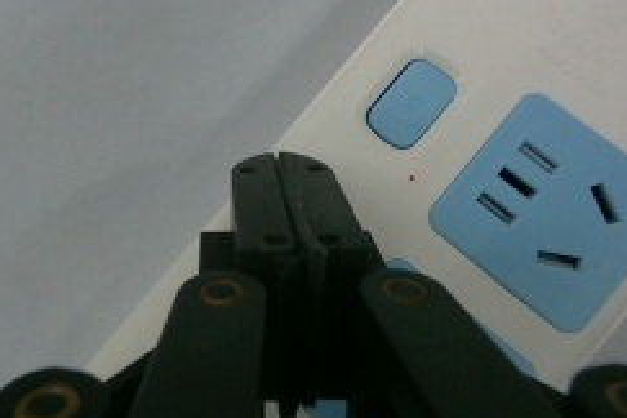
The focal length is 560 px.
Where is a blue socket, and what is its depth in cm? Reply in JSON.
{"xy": [553, 207], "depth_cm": 10.6}
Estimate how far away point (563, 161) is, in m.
0.107
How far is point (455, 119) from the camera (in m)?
0.111
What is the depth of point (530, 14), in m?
0.112
